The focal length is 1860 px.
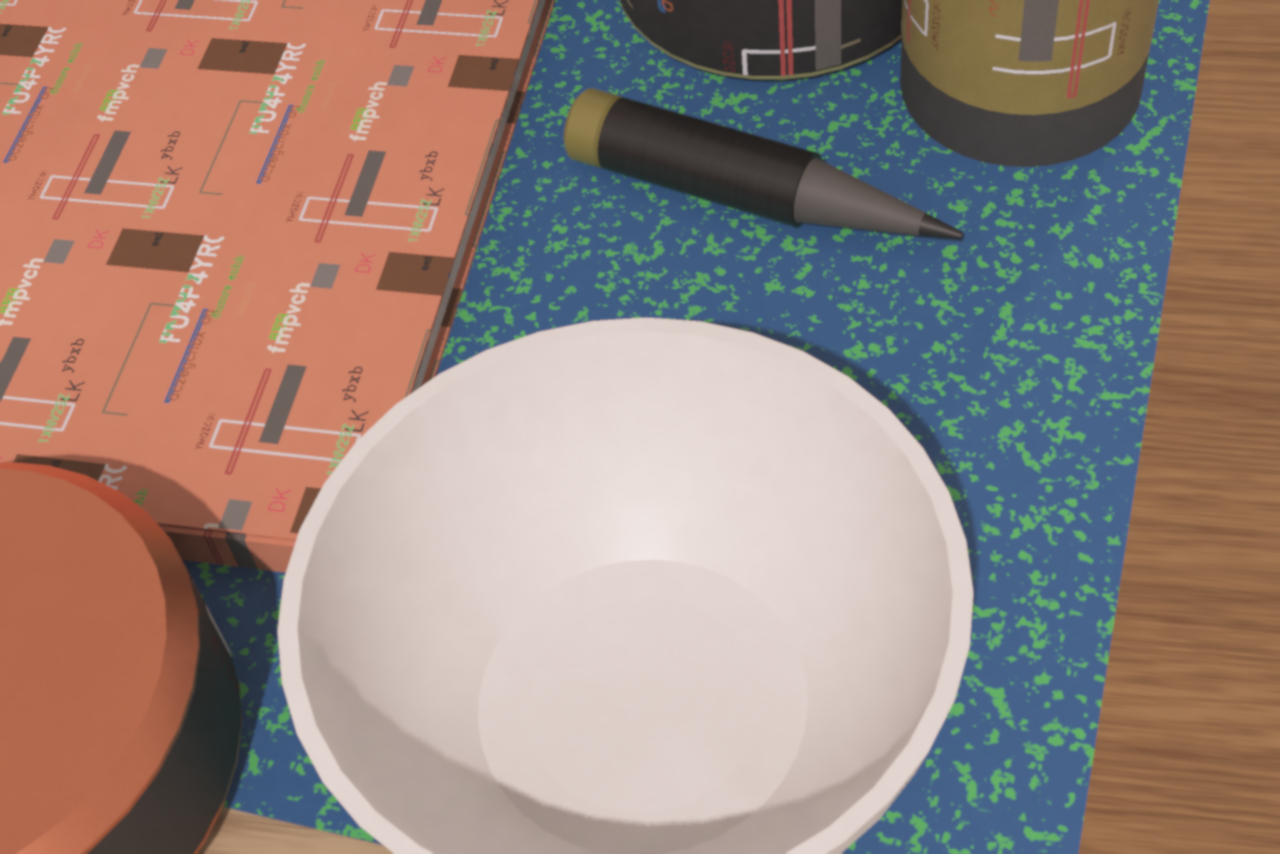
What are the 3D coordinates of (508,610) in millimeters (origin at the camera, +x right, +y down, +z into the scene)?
(-23, 32, 325)

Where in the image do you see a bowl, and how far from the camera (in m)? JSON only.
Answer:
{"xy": [627, 602], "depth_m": 0.326}

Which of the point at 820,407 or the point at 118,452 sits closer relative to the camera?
the point at 820,407

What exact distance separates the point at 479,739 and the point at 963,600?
0.285 feet

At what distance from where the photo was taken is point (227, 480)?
0.341 metres

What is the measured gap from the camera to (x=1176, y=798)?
98.4cm

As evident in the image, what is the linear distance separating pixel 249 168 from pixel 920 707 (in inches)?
7.53

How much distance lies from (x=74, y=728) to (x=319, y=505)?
0.050 metres

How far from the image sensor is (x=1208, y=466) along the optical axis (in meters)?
1.106

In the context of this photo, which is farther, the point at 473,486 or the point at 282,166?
the point at 282,166

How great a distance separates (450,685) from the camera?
314 mm

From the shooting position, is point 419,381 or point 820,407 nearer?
point 820,407

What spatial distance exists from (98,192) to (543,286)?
97 mm

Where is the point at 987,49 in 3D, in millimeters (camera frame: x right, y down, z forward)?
(68, -73, 362)

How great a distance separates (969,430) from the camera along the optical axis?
346mm

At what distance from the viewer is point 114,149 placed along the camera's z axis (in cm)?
39.6

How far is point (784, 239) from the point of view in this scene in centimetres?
37.8

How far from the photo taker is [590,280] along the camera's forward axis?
376 mm
